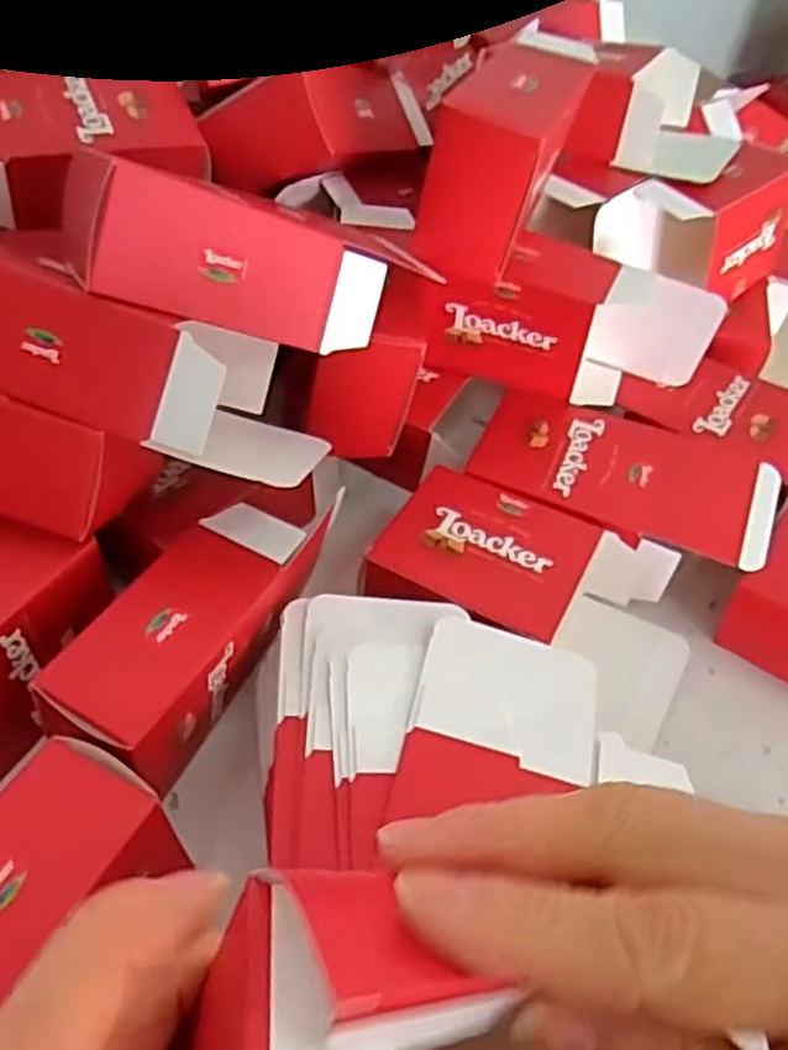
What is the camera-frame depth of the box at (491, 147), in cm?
43.1
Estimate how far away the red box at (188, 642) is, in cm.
37.2
